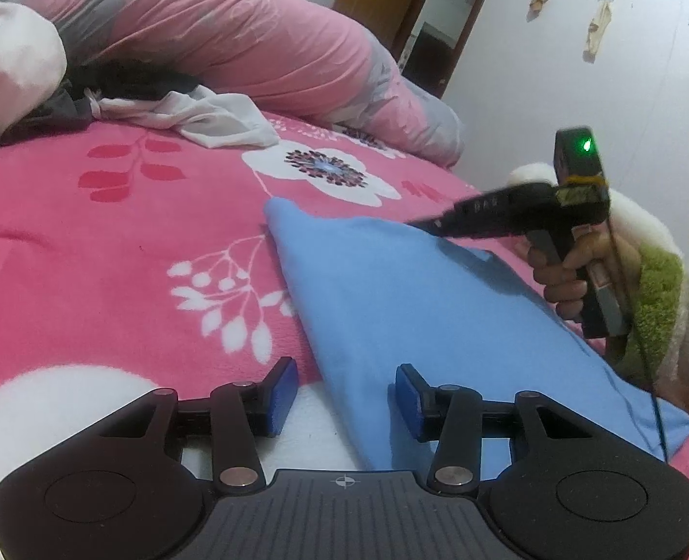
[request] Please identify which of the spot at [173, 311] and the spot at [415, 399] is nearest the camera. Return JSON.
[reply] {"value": "spot at [415, 399]"}
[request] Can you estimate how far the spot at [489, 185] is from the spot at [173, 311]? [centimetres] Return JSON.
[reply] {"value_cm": 185.1}
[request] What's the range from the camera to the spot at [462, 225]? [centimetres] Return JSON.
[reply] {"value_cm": 29.2}
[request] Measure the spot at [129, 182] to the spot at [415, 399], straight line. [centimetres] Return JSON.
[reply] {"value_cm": 28.3}
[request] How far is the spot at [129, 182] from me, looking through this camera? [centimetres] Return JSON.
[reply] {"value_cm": 26.4}
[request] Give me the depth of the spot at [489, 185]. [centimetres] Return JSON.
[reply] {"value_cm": 173.6}
